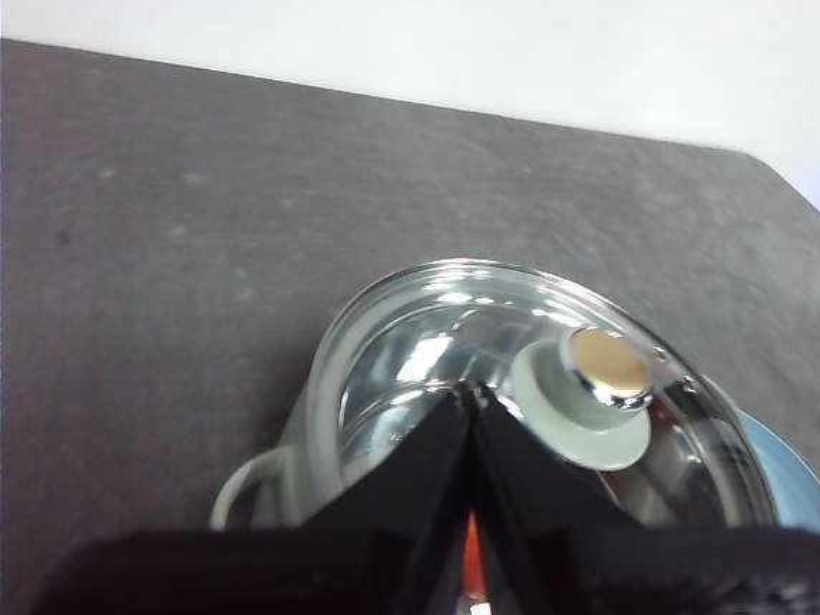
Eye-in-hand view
**Question:** How far is the knob @ 602,386 from where the fingertips are in meters? Digits only.
**Answer:** 0.156

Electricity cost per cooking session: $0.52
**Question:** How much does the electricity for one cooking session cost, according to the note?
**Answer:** $0.52

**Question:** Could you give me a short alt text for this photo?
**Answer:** Black gripper fingers in front of a lidded pot on a dark table.

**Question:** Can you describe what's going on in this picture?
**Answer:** A pot with a shiny see-through lid sits on a dark tabletop, with the black fingers of a gripper reaching in front of it. The lid has a pale knob with a gold-toned top, and part of something blue shows at the right edge. Behind the table is a plain white background.

**Question:** The lid @ 416,359: nearer than 0.5 m to the end effector's fingertips? Reply YES or NO.
**Answer:** YES

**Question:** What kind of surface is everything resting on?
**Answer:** It's a dark grey-brown tabletop.

